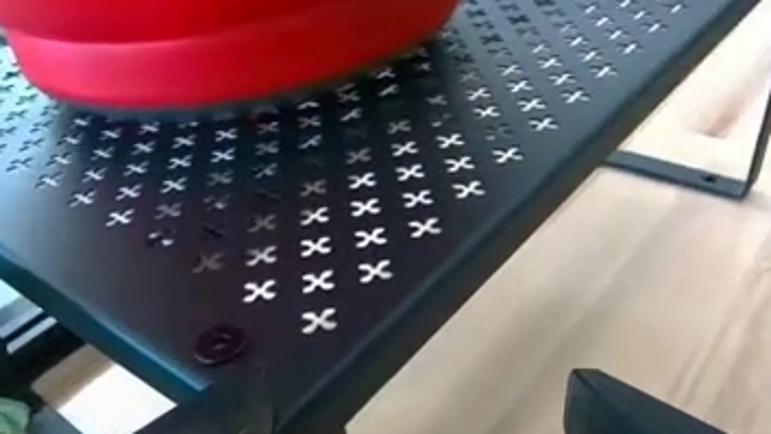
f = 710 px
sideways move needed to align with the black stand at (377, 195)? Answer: Around 0.6 centimeters left.
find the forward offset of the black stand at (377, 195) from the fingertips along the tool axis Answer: 6.4 centimeters ahead.
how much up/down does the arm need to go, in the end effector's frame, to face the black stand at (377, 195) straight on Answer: The black stand at (377, 195) is 2.0 centimeters up.
